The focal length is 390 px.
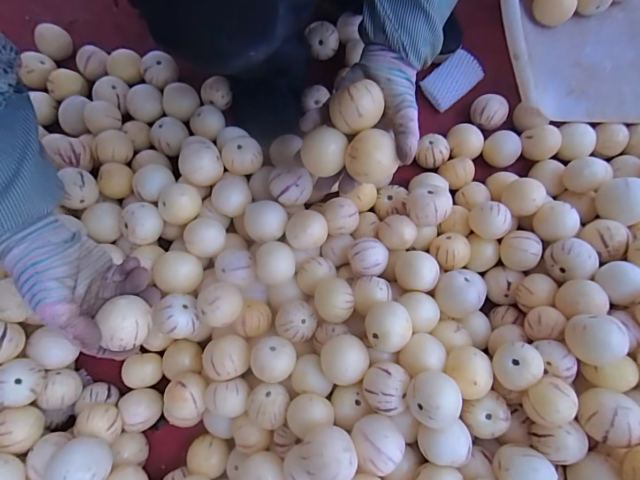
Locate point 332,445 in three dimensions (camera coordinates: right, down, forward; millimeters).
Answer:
(11, 189, 354)

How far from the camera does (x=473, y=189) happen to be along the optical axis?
51.7 cm

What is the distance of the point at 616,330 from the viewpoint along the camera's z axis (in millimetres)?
364

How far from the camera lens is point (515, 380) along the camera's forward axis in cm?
37.5

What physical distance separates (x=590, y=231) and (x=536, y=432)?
0.243 metres

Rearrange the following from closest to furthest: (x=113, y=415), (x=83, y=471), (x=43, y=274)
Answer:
1. (x=43, y=274)
2. (x=83, y=471)
3. (x=113, y=415)

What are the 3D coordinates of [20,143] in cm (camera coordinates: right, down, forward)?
(-24.8, -7.9, 31.9)

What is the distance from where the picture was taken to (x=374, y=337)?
1.320ft

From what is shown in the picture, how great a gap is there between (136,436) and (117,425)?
35 mm

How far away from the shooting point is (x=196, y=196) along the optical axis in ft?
1.555

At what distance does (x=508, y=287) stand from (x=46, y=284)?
0.487 meters

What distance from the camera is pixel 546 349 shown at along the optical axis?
0.398m

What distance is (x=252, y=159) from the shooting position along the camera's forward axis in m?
0.485

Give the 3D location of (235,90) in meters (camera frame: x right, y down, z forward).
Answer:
(-0.122, -0.216, 0.556)

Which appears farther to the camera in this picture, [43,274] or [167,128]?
[167,128]

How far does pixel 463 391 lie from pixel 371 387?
90 mm

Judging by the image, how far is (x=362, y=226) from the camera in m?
0.495

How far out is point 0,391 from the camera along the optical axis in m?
0.398

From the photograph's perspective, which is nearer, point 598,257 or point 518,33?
point 598,257

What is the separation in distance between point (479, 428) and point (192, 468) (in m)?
0.321

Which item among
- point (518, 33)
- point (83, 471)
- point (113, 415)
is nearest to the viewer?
point (83, 471)

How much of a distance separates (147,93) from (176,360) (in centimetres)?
37.2
